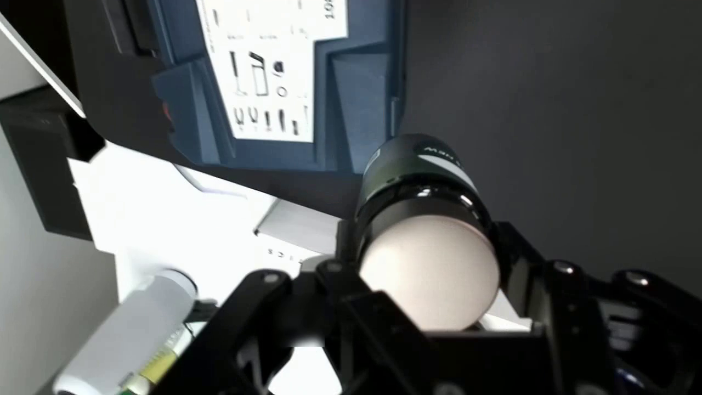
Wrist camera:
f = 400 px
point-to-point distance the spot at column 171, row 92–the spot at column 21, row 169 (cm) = 95.6
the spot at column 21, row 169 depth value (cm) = 110.3
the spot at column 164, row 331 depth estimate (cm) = 72.0
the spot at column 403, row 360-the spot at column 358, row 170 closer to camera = spot at column 403, row 360
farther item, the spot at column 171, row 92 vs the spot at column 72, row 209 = spot at column 72, row 209
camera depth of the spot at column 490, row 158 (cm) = 51.5
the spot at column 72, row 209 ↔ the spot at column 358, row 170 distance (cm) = 106.1
